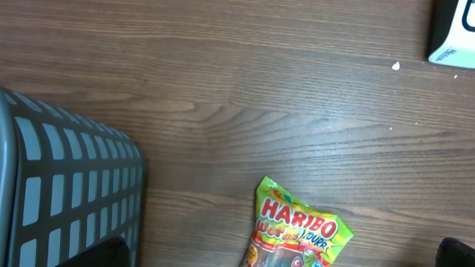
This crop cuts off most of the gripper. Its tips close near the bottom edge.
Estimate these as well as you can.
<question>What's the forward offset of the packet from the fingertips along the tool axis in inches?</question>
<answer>8.6 in forward.</answer>
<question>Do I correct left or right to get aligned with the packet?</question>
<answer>Going by the photo, right.</answer>
